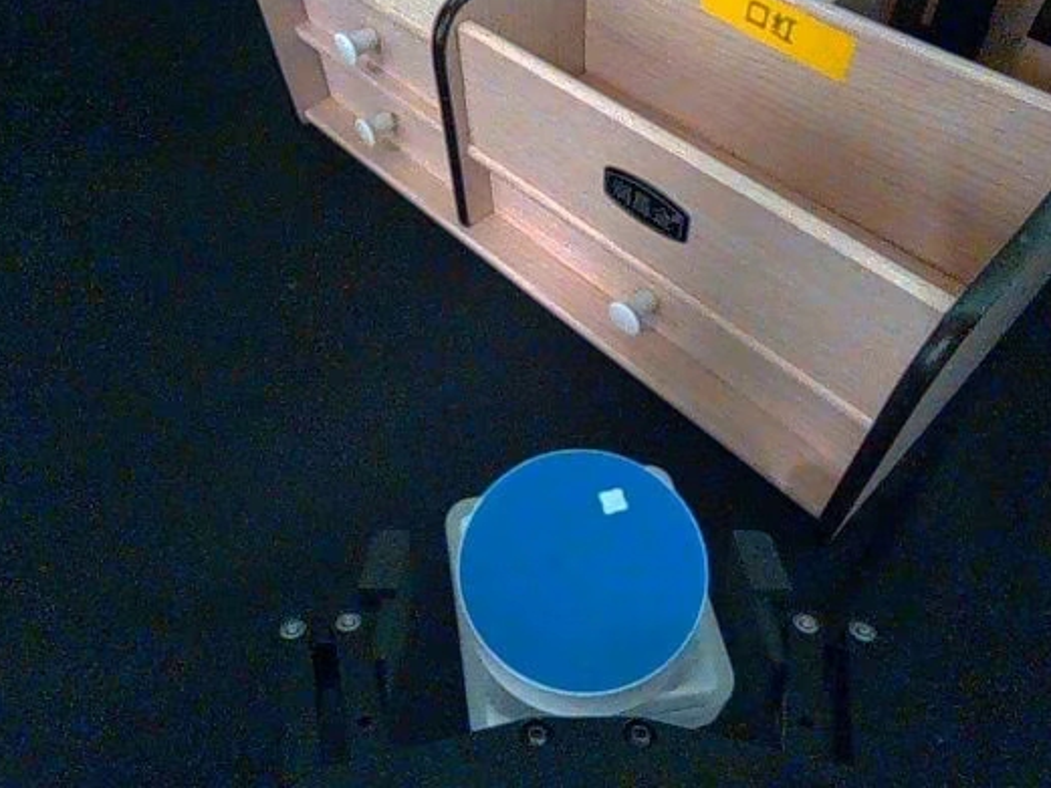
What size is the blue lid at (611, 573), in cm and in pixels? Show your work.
Physical size: about 5.2 cm
Edges: (458, 573), (707, 573)
Apparent size = 707 - 458 = 249 px
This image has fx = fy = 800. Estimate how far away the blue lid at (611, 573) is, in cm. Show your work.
Distance from the camera = focal length * physical size / apparent size = 800 * 5.2 / 249 = 16.7 cm
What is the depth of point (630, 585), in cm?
16.1
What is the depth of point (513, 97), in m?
0.237
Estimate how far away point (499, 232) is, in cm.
29.7
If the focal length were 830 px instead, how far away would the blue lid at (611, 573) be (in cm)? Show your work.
Distance from the camera = focal length * physical size / apparent size = 830 * 5.2 / 249 = 17.3 cm
